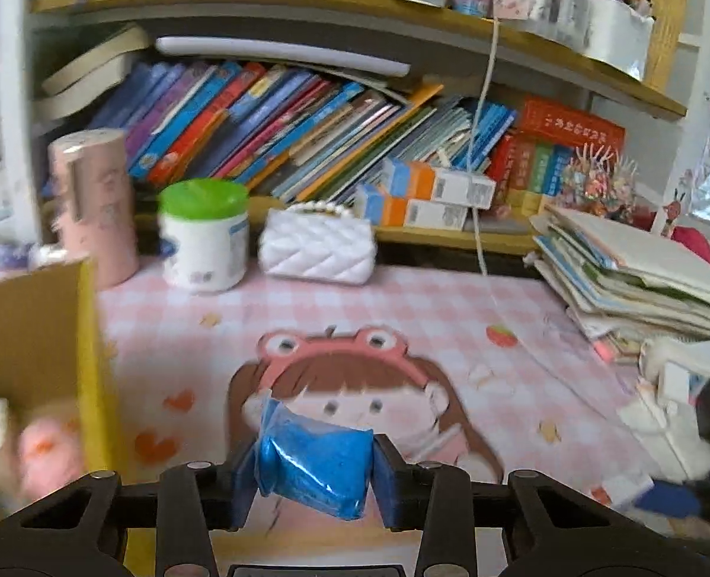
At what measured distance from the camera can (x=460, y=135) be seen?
591 millimetres

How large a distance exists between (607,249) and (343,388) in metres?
0.324

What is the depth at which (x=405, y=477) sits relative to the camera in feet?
0.337

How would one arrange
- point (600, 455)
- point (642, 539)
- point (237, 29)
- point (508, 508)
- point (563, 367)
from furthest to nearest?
point (237, 29) → point (563, 367) → point (600, 455) → point (508, 508) → point (642, 539)

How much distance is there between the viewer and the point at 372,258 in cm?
47.8

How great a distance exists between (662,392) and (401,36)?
549 millimetres

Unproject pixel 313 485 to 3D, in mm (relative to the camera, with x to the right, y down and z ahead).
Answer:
(-12, 58, 122)

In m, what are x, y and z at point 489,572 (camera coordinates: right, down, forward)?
(0.088, 0.172, 0.225)

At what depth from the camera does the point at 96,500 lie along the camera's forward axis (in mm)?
71

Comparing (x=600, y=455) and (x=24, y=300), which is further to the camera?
(x=600, y=455)

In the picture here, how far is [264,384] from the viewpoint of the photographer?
0.349 m

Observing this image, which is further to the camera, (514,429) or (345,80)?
(345,80)

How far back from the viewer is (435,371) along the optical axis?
15.74 inches

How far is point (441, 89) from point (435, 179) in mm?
150

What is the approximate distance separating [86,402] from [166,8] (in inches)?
20.68

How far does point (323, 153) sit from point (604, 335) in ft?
1.398

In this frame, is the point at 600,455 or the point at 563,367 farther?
the point at 563,367

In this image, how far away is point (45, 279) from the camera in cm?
23.9

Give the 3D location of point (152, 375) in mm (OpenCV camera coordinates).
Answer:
(-167, 70, 333)

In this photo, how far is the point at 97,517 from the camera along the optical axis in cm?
6.6

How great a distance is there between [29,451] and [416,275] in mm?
464

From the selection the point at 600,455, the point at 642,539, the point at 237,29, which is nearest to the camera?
the point at 642,539

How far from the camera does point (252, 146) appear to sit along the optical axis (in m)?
0.548
